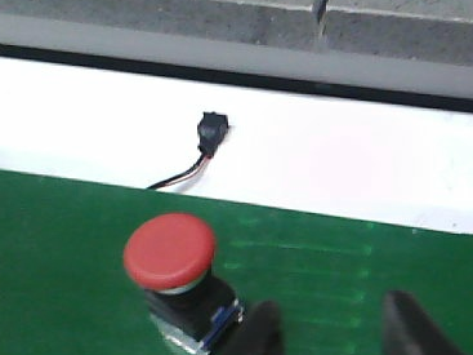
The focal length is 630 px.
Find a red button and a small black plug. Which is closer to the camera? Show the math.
Red button: at (170, 251), depth ≈ 26.0 cm
Small black plug: at (214, 128), depth ≈ 49.6 cm
Compare the depths: 26.0 < 49.6
Closer to the camera: red button
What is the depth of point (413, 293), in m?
0.330
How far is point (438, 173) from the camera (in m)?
0.475
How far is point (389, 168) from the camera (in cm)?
48.0
